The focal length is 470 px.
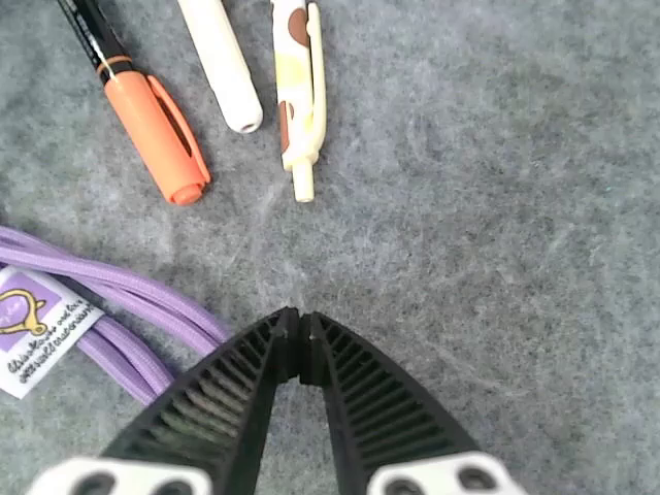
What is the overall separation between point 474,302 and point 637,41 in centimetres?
9.5

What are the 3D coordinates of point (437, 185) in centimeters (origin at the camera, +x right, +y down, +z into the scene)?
(3.4, -1.7, 13.9)

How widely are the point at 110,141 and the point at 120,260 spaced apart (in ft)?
0.120

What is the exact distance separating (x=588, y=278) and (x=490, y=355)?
36mm

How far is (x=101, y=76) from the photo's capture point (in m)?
0.137

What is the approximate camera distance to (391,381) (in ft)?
0.327

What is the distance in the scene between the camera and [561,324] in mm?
134

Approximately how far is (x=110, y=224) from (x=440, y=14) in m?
0.119

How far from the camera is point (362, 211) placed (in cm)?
13.9

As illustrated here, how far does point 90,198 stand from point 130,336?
4.4cm

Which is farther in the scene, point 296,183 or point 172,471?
point 296,183

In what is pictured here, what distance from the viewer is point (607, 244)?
0.447 ft

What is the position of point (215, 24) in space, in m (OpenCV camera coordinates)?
(-0.031, -0.062, 0.133)

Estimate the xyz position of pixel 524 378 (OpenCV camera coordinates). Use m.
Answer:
(0.057, 0.038, 0.133)

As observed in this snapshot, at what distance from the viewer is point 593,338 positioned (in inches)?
5.26

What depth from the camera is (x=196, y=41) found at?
136mm

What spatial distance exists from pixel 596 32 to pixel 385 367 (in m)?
0.122

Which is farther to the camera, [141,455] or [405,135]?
[405,135]

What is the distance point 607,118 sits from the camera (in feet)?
0.459

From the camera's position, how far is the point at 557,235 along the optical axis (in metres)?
0.137
